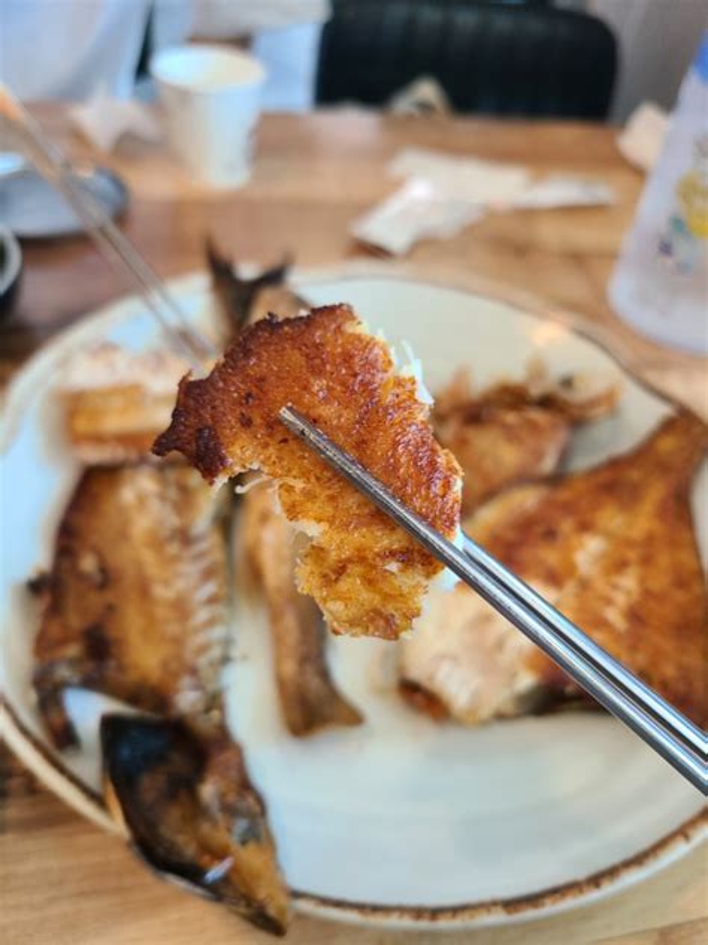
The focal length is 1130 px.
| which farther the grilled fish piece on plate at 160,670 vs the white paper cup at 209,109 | The white paper cup |
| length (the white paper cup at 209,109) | 2.7 inches |
